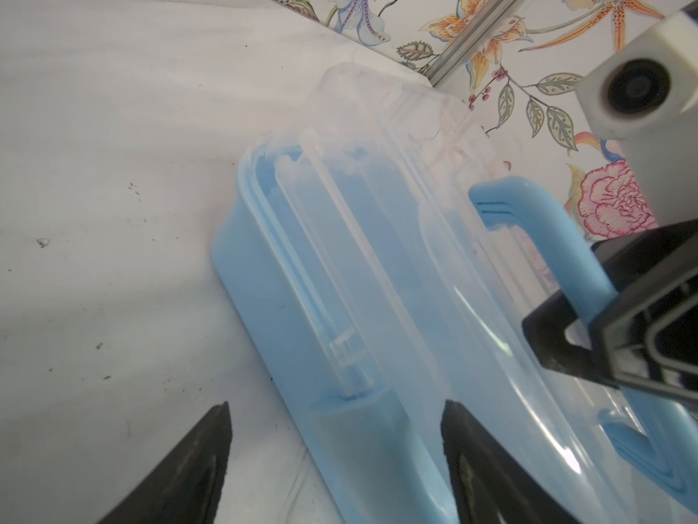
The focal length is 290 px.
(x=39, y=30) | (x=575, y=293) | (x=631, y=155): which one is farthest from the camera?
(x=39, y=30)

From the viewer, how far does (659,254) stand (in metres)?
0.130

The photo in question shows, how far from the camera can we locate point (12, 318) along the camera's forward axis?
0.377 ft

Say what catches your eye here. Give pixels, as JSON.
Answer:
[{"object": "lid", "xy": [445, 280]}]

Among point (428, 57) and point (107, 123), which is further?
point (428, 57)

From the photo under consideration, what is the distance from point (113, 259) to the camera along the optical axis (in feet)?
0.467

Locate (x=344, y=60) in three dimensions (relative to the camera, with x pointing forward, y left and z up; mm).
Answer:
(407, 7, 265)

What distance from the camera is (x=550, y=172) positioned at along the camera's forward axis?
1.866 feet

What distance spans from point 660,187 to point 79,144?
0.289m

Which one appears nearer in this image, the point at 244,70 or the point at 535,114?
the point at 244,70

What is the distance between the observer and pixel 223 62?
254mm

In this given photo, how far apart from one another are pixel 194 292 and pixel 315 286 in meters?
0.082

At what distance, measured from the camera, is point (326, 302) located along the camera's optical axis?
0.122 m

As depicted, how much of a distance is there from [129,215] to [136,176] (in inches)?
1.03

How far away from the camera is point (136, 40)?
206 millimetres

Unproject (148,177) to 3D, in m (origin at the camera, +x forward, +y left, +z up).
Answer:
(0.170, 0.120, 0.047)

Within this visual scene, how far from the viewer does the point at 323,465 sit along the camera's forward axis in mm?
159
